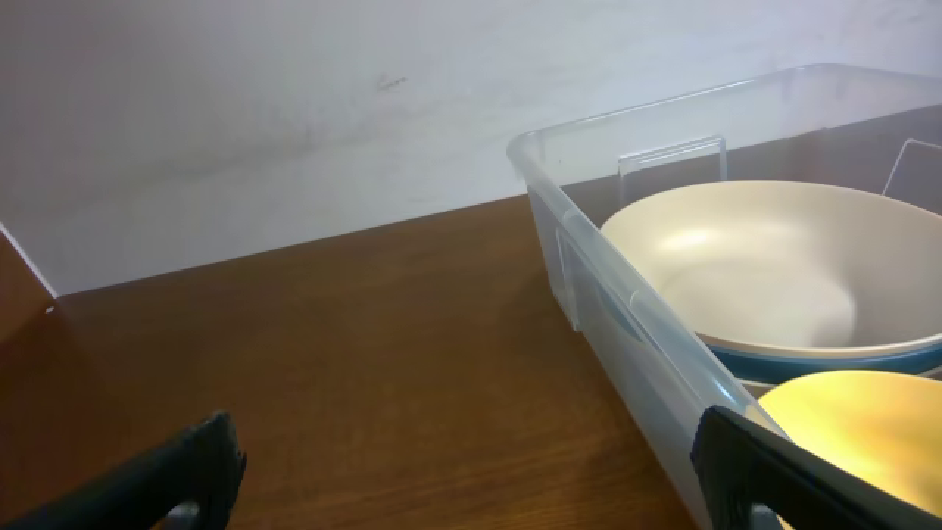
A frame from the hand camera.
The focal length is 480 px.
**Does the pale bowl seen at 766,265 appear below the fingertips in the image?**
No

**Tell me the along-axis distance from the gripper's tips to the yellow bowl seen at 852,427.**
8.8cm

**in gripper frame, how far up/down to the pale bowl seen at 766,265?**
Down 8.3cm

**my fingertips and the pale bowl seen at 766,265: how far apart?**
34.1cm

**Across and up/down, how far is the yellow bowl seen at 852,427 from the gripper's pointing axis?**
Right 17.0cm, down 8.5cm

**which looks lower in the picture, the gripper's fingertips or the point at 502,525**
The point at 502,525

